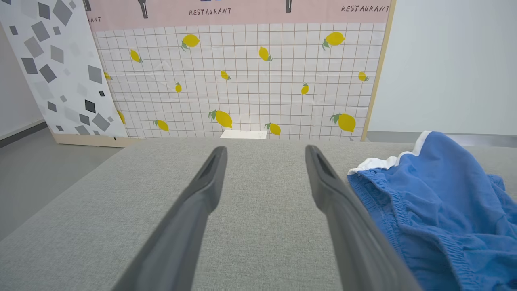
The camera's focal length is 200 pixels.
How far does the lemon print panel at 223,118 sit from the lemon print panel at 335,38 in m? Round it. 0.60 metres.
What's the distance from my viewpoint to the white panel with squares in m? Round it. 0.86 metres.
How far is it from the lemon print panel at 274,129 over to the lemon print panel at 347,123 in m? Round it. 0.34 metres.
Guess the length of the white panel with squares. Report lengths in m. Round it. 1.25 metres.
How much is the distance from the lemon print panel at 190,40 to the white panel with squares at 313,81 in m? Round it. 0.55 metres.
